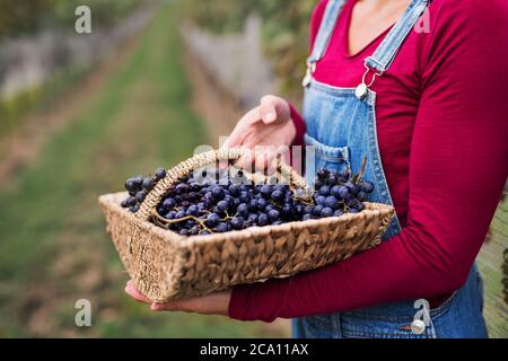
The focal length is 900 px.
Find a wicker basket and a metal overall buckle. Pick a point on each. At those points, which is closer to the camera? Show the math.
Wicker basket: at (233, 248), depth: about 108.3 cm
Metal overall buckle: at (364, 82), depth: about 121.9 cm
Comparison: 108.3 < 121.9
Closer: wicker basket
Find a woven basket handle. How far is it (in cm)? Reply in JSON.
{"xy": [200, 164], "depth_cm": 120.6}
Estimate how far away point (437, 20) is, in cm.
113.1
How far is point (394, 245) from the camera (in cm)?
117.8
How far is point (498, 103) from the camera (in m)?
1.103
